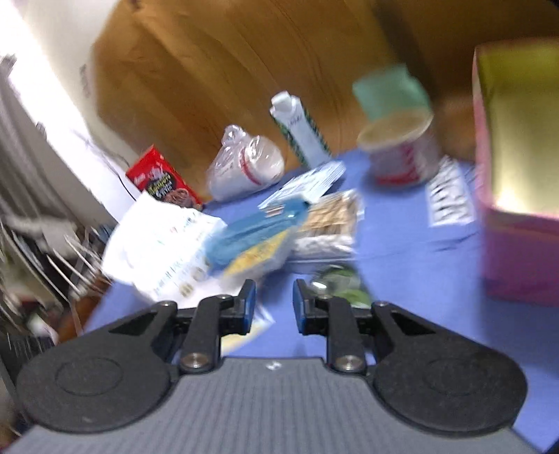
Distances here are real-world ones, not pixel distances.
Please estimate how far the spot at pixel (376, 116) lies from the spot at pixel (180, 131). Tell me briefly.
Around 18 in, point to point.
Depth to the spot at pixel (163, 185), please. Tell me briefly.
The camera is 21 in from the spot at pixel (163, 185).
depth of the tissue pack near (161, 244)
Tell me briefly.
It's about 13 in away.
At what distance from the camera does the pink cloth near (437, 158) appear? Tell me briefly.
The camera can't see the pink cloth from here.
